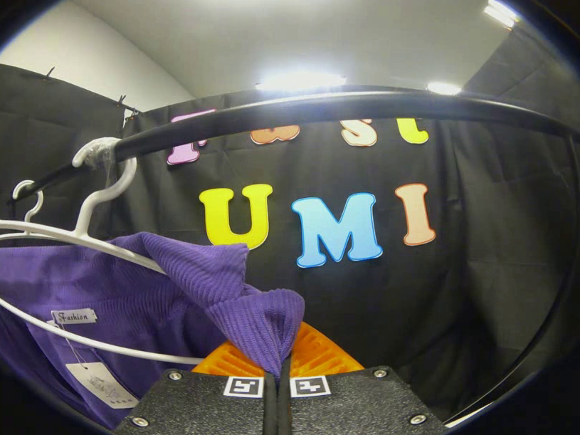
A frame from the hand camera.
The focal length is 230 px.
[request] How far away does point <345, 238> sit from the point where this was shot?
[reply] ~94.1 cm
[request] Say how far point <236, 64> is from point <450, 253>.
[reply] ~298.0 cm
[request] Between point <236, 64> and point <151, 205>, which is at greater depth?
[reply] Point <236, 64>
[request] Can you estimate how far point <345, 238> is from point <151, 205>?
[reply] ~92.0 cm
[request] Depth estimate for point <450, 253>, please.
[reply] ~91.5 cm
